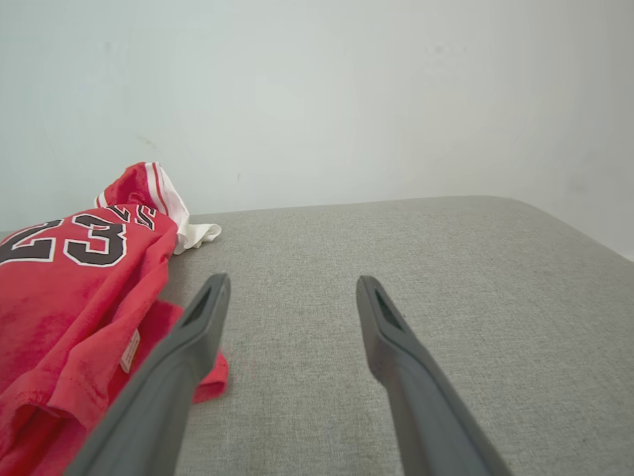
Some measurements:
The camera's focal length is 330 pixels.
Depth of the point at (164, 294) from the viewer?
26.2 centimetres.
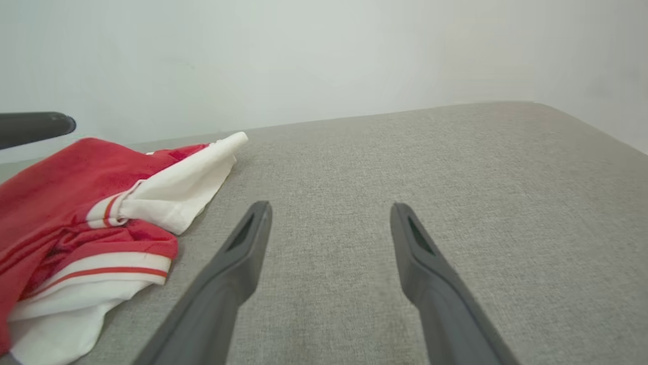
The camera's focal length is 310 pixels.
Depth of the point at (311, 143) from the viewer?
35.3 centimetres.
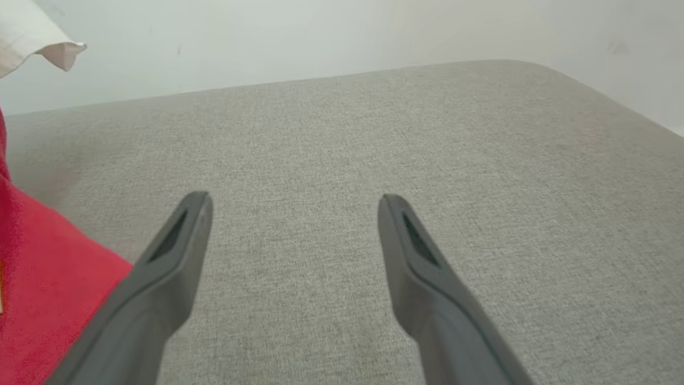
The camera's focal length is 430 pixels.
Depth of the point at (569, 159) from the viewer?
30.4 centimetres.
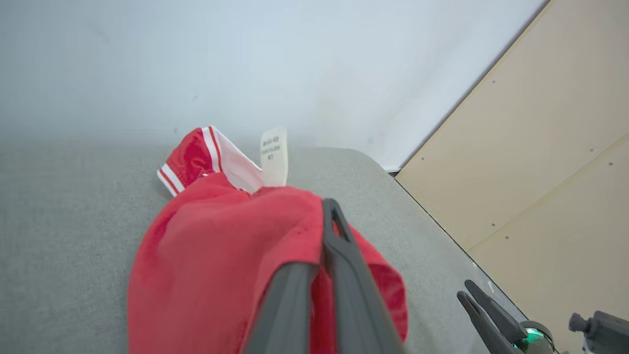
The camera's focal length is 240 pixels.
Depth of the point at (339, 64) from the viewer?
64.4 centimetres.
